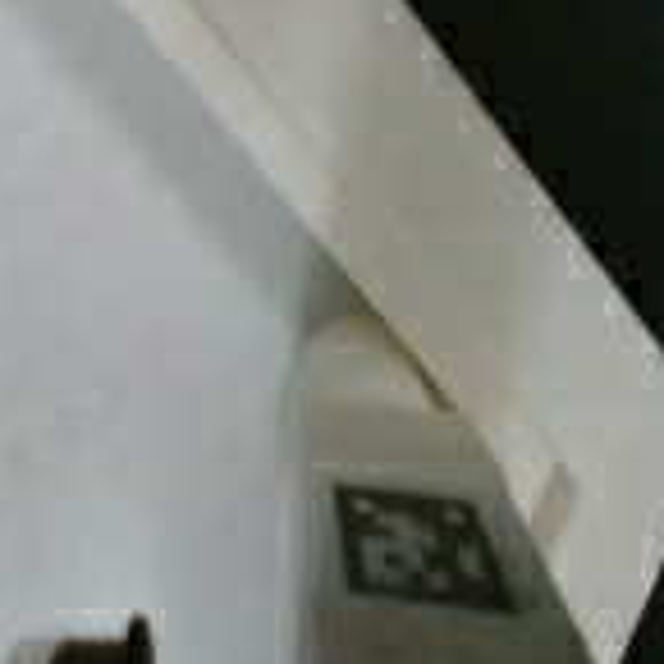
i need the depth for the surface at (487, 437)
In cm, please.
about 13.0 centimeters
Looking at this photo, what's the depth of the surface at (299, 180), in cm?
about 12.0 centimeters
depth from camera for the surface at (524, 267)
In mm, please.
about 126 millimeters
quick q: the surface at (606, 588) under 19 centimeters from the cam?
yes
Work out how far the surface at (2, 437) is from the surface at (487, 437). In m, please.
about 0.096 meters
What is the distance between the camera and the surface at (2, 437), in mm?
about 148 millimeters
